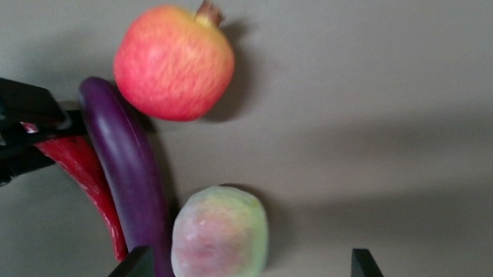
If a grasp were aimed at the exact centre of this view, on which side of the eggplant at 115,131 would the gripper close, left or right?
right
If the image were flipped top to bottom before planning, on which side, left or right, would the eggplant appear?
left
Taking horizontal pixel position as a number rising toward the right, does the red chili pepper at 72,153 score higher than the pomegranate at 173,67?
no
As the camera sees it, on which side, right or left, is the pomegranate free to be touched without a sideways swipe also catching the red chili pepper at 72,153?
right
